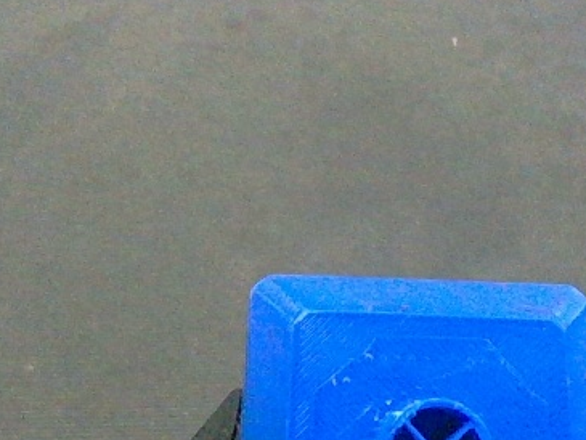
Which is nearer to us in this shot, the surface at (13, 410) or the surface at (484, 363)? surface at (484, 363)
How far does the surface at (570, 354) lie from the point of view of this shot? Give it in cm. 7.5
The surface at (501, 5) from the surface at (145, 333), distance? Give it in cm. 42.7
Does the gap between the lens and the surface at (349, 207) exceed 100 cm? No.
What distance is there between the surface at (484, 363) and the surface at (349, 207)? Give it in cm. 33.5
